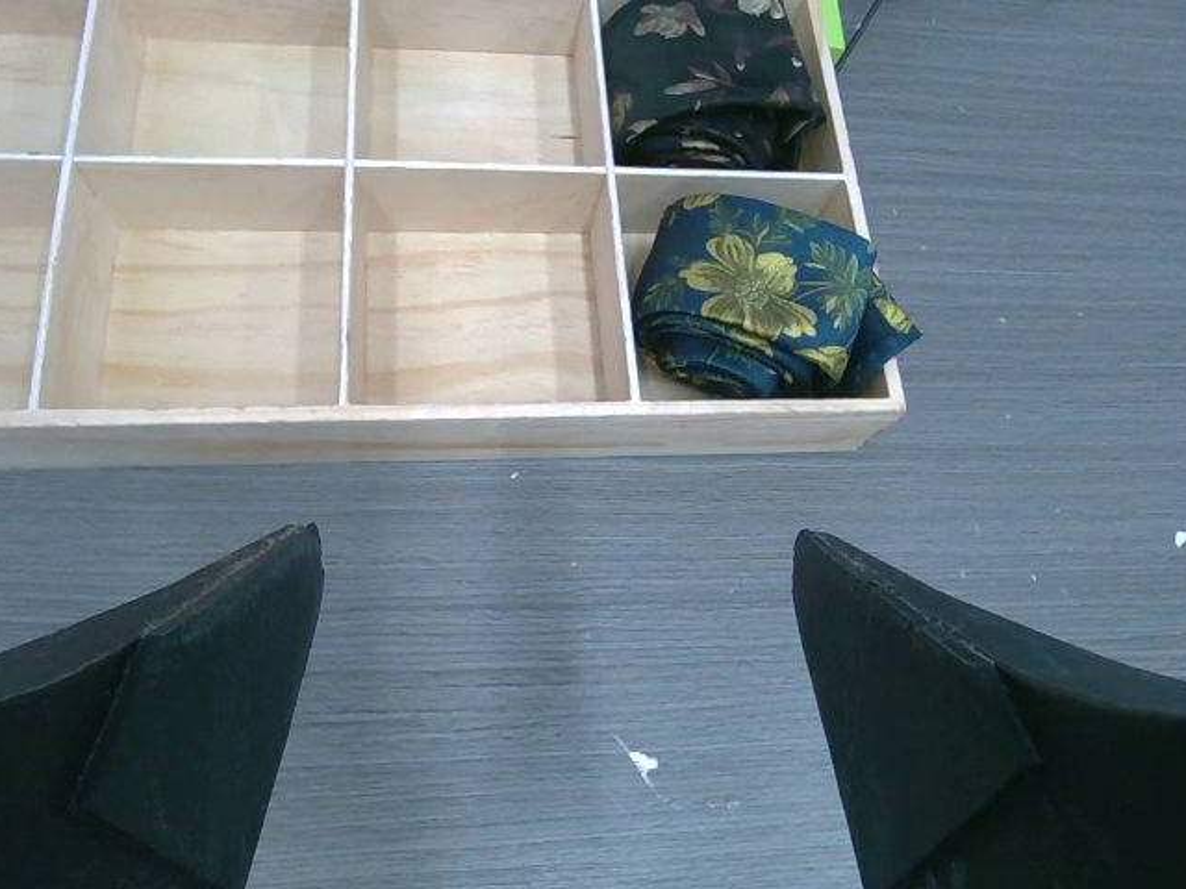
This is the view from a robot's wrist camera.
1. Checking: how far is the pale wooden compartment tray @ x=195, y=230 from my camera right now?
approximately 359 millimetres
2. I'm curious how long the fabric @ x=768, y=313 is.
approximately 107 millimetres
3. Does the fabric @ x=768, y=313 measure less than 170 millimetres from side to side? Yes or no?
yes
